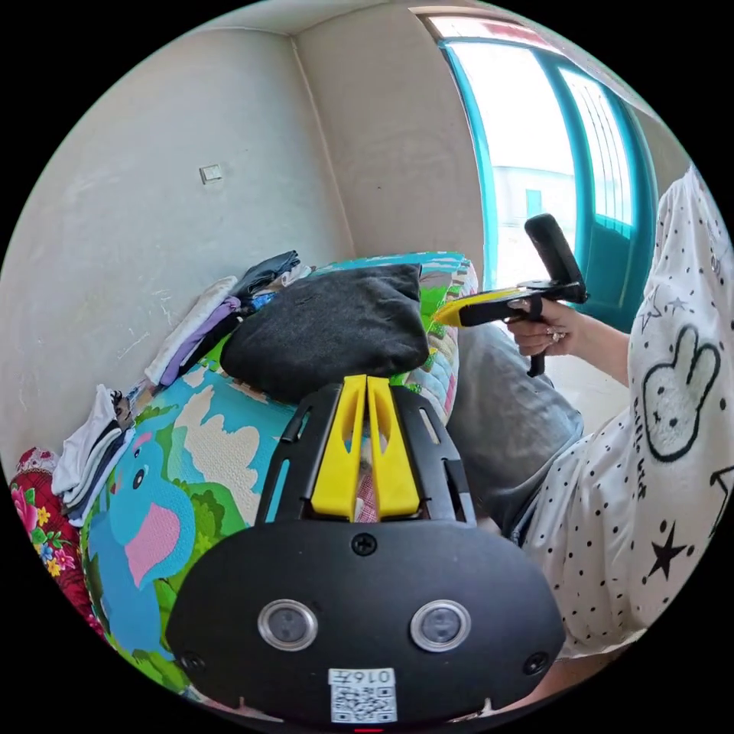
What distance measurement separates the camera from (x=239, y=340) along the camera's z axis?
1.247 feet

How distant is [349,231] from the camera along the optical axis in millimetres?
1658

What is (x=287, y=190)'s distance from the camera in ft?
3.372

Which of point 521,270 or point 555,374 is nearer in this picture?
point 555,374

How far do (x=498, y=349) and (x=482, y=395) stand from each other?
0.378 ft

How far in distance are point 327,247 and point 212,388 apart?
4.865 feet

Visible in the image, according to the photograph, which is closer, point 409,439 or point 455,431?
point 409,439

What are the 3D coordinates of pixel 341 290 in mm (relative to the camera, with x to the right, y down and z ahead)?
(-59, -172, 420)

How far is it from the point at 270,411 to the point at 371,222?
1797mm

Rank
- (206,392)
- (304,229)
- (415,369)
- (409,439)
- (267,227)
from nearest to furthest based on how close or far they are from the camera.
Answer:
1. (409,439)
2. (415,369)
3. (206,392)
4. (267,227)
5. (304,229)

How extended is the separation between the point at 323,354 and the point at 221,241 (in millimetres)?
1057

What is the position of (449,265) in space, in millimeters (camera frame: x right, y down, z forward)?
(246, -335, 591)

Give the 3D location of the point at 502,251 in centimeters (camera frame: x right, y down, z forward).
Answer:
(112.6, -103.9, 145.6)

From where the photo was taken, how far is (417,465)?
0.238ft

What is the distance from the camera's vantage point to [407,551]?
0.043 m

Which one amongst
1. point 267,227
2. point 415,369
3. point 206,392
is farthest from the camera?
point 267,227

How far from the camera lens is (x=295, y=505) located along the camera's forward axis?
0.059 meters

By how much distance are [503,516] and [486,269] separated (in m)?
1.692

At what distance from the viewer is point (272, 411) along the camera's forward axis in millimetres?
311

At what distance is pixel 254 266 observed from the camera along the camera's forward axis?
3.222ft

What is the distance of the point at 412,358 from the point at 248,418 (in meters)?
0.270

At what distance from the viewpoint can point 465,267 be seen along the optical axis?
1.863 feet

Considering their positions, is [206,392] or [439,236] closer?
[206,392]
